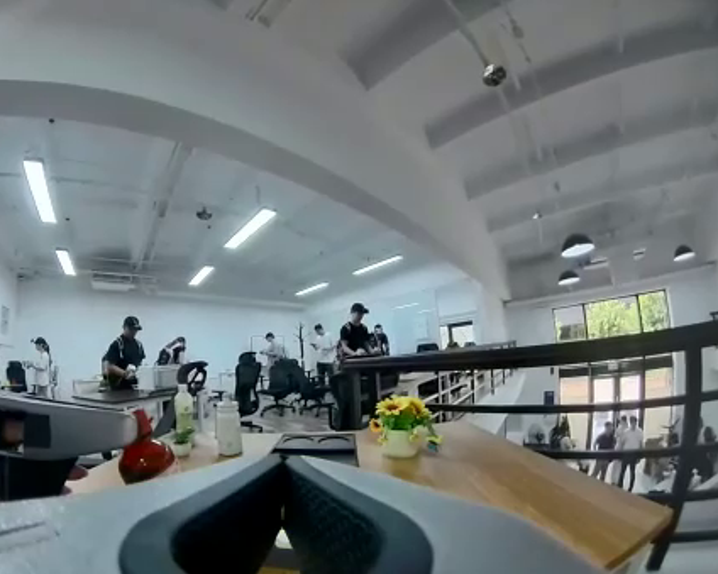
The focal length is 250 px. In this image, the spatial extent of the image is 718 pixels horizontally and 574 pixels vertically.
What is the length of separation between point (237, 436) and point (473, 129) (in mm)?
3905

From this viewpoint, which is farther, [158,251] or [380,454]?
[158,251]

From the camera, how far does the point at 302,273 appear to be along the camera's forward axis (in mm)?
6230

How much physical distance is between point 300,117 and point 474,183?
373.7cm

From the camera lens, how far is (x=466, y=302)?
5.415 m

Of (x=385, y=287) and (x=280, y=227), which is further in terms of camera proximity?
(x=385, y=287)

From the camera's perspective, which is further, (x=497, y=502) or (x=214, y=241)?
(x=214, y=241)

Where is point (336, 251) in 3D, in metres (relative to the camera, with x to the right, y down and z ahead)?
(-0.513, -0.830, 6.020)

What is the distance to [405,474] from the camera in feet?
1.664

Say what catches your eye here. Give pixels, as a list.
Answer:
- bottle (146,452)

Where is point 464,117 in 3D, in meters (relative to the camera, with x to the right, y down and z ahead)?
(1.408, -2.147, 3.096)

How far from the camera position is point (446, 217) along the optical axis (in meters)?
3.252

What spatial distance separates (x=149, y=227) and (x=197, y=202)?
107.0cm

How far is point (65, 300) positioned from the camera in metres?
3.136

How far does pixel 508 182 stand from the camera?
401.6 cm

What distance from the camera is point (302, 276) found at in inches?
247.87

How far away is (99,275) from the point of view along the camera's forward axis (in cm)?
371.4

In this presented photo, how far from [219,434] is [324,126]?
191.7 centimetres
